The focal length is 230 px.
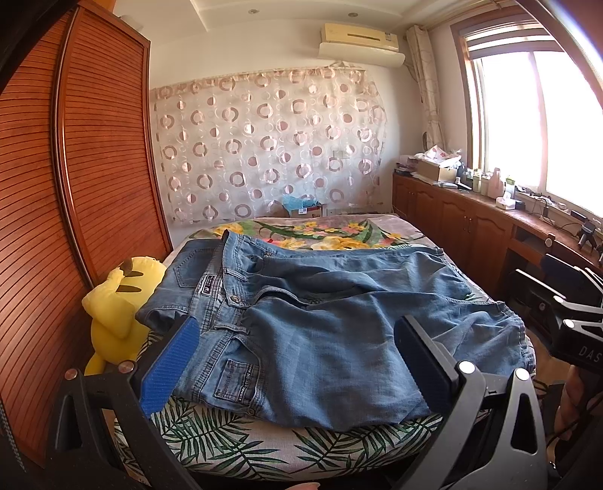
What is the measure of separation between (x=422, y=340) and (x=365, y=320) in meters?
0.250

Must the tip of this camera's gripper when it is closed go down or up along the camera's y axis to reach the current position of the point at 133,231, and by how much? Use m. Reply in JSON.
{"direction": "up", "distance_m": 0.140}

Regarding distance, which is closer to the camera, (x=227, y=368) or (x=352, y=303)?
(x=227, y=368)

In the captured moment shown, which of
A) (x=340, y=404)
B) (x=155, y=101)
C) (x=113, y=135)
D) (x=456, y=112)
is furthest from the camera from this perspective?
(x=155, y=101)

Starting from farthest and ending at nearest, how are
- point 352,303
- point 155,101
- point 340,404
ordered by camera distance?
point 155,101
point 352,303
point 340,404

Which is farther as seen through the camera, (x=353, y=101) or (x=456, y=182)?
(x=353, y=101)

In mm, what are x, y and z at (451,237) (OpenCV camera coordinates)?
(1156, -120, 1452)

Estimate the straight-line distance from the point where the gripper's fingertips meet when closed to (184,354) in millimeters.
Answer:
65

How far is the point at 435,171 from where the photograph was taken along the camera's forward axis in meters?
1.549

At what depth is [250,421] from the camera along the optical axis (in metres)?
0.214

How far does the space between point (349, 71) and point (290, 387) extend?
241.6 cm

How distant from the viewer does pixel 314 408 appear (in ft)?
0.719

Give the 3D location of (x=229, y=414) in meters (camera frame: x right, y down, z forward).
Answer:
(-0.078, 0.191, 0.220)

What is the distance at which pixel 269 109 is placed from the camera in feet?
5.847

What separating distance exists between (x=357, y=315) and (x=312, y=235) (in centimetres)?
103.6

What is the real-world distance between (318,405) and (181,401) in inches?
6.90

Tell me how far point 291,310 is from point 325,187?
1.948m

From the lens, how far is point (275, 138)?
1905mm

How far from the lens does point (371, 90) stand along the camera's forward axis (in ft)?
5.769

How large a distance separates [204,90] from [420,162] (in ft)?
6.684

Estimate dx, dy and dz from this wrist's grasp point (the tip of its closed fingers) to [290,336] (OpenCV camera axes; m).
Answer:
(-0.007, 0.077, 0.174)

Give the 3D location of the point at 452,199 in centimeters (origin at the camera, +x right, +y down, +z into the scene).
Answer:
(113.8, -39.7, 138.7)

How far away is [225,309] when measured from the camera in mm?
354

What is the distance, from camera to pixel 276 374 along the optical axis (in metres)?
0.250

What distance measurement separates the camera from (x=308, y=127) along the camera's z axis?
188.9 centimetres

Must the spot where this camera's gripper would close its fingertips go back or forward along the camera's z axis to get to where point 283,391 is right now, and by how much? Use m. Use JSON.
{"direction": "forward", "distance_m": 0.099}
